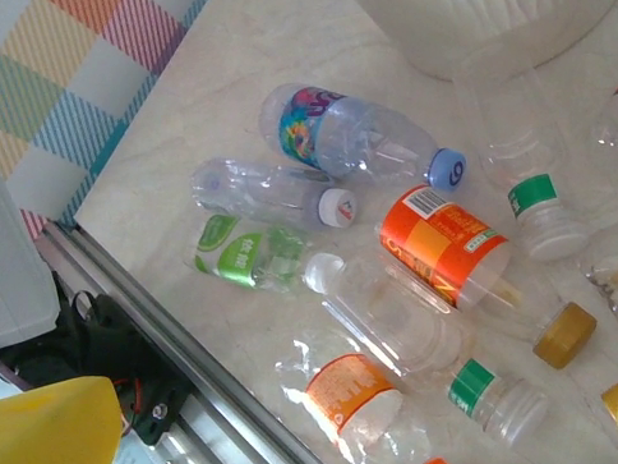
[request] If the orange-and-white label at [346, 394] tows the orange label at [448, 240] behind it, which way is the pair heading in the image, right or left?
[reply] left
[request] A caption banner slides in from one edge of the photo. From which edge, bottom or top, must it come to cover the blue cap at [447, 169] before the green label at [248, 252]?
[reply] top
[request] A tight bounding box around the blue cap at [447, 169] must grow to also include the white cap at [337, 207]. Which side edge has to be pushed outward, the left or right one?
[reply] left
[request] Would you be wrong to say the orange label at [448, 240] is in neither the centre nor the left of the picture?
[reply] no
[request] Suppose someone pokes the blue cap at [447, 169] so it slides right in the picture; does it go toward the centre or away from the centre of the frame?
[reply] away from the centre
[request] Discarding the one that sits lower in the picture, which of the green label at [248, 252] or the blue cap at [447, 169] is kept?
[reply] the blue cap
